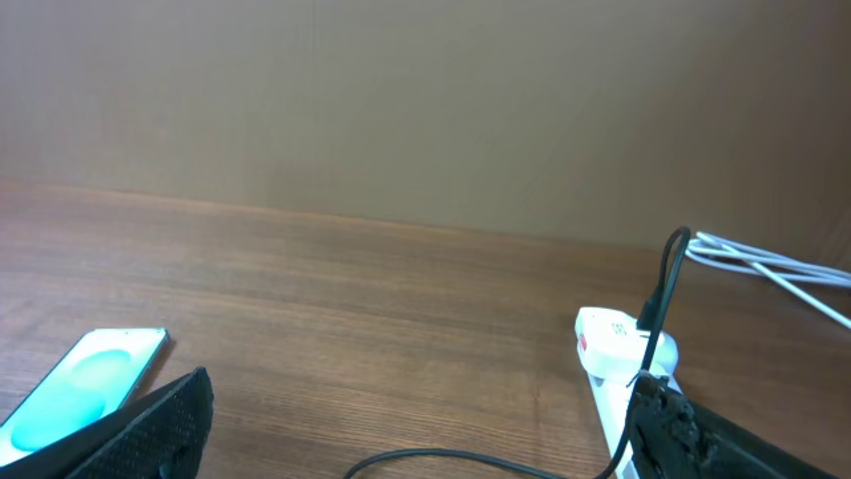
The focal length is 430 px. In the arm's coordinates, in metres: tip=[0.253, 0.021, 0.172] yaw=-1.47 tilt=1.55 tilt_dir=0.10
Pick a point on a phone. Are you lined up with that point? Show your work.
Phone: pixel (93, 379)
Going straight down, the gripper lands: below the picture
Offset right in the picture ~ -0.234 m
Offset up in the picture ~ 0.172 m
Picture right, in the arm's axes = (cos(yaw), sin(yaw)) = (cos(-1.47), sin(-1.47)) = (0.101, -0.995)
Picture up, in the arm's axes = (-sin(yaw), cos(yaw)) = (0.995, 0.101)
Move = offset right * picture right + offset up * picture up = -0.234 * (0.101, -0.995) + 0.172 * (0.995, 0.101) = (0.148, 0.250) m
New position = tip + move = (0.253, 0.021) + (0.148, 0.250) = (0.401, 0.271) m
Length of the move = sqrt(0.148**2 + 0.250**2) = 0.291 m
Lined up (within 0.02 m)? 0.291 >= 0.02, so no
